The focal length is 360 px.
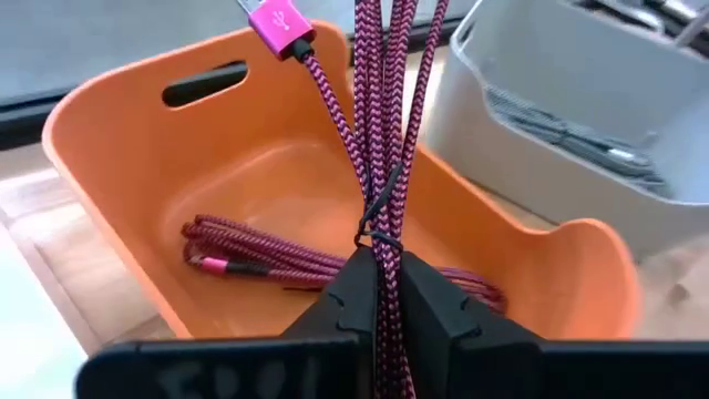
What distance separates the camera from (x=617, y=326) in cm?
12.0

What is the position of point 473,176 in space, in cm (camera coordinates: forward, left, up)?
(24.7, -8.0, 1.8)

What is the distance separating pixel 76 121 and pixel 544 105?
331 millimetres

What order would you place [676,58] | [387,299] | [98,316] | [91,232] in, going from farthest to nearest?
[676,58]
[91,232]
[98,316]
[387,299]

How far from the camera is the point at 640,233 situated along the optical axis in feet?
0.70

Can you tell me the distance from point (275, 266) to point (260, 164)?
7.6 centimetres

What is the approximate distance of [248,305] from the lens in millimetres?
175

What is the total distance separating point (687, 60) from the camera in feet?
0.83

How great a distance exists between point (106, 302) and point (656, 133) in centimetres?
39.5

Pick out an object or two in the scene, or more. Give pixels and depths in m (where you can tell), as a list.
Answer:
- magenta braided USB cable (381,122)
- orange bin (122,122): 0.153 m

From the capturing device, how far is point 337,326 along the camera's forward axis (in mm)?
62

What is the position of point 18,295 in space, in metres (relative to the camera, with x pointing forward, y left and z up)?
(0.160, 0.153, -0.042)

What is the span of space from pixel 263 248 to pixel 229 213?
41mm

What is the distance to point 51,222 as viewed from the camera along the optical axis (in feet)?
0.61

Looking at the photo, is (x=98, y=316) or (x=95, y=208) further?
(x=98, y=316)

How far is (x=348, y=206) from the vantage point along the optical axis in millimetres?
219

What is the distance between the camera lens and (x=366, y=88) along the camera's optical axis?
0.10m

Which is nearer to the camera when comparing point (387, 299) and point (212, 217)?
point (387, 299)
